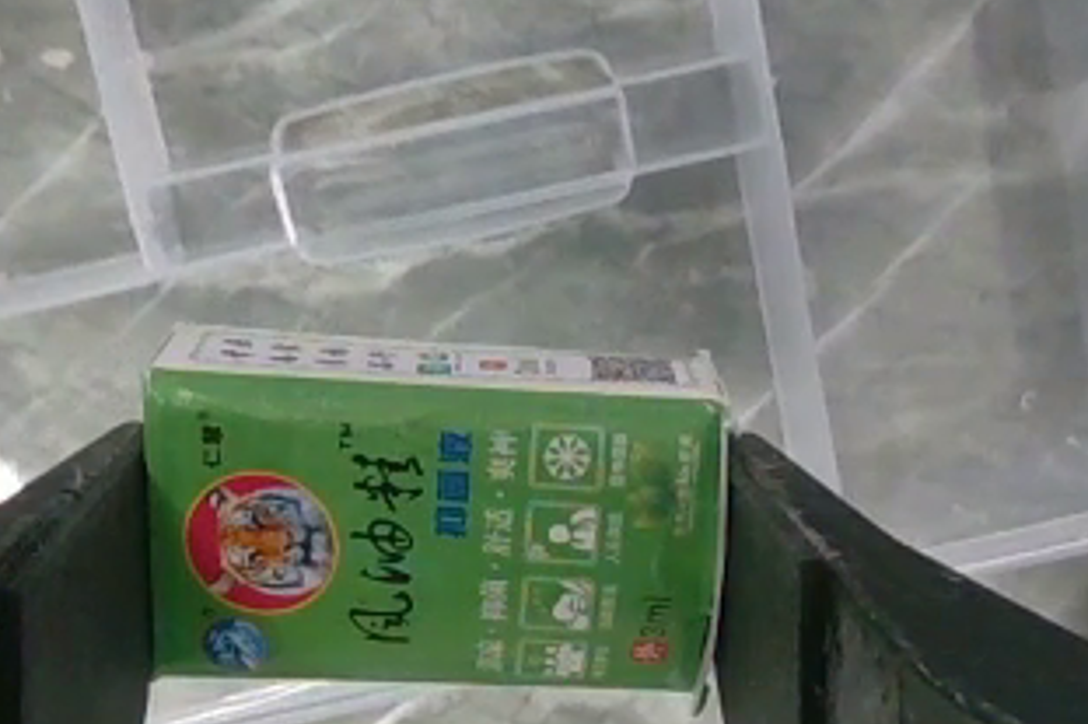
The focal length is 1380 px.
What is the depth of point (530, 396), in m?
0.13
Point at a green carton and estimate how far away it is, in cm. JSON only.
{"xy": [390, 512], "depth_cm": 13.3}
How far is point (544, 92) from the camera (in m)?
0.22
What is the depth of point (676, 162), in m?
0.22
